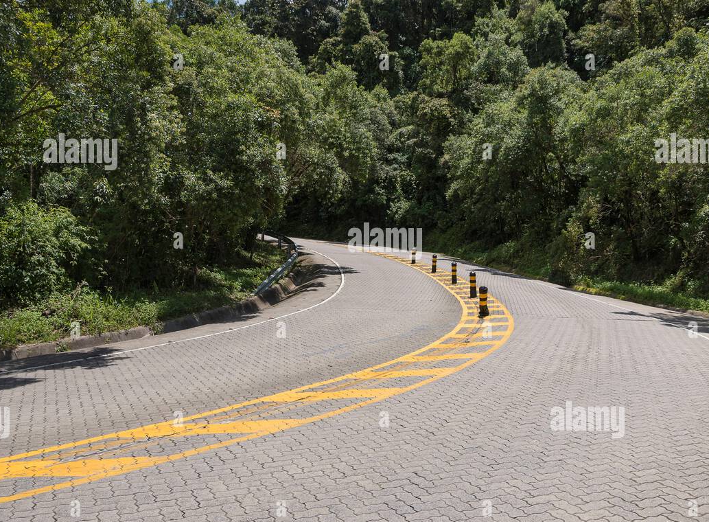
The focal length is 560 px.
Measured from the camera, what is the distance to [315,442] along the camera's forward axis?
238 inches

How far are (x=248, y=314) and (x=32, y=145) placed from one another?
7.09 meters

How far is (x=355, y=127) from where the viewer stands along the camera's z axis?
32.0 meters

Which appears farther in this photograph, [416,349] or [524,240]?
[524,240]

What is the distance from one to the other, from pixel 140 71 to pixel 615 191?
17908 millimetres

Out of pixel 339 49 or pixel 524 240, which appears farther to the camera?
pixel 339 49

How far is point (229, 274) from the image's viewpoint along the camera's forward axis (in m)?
22.4

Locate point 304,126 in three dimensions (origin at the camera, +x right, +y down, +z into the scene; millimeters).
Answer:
(-2201, -5963, 25130)

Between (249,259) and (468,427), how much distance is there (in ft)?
72.8

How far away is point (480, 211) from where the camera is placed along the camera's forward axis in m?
35.6

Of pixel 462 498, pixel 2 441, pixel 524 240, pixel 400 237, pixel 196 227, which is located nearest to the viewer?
pixel 462 498

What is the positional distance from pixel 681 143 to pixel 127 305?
17.1 metres

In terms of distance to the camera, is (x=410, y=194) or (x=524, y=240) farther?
(x=410, y=194)

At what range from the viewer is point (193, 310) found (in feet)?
51.7

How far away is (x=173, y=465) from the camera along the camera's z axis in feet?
18.0

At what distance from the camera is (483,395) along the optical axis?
7.72 meters

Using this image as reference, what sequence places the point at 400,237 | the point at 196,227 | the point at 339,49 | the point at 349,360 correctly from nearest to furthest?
the point at 349,360
the point at 196,227
the point at 400,237
the point at 339,49

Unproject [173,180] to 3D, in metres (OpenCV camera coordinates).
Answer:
(-5.06, -2.25, 15.99)

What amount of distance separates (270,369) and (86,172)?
8465 mm

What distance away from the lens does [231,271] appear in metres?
23.5

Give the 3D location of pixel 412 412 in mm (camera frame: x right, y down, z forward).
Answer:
(750, 1936, 7052)

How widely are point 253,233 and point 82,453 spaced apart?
2281 cm

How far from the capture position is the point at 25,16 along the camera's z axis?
12.0 meters
